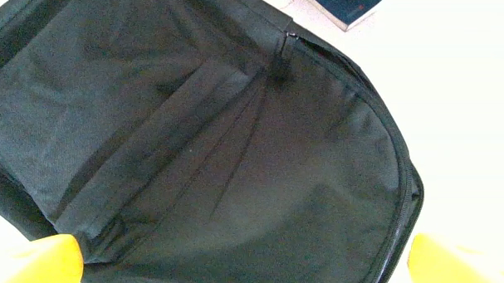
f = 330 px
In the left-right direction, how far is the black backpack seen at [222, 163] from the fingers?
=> 2 cm to the left
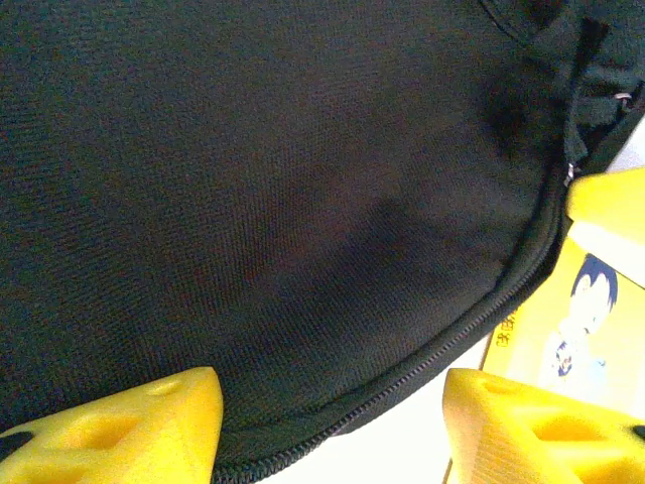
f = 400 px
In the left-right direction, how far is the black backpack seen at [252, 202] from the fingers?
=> 2 cm to the left
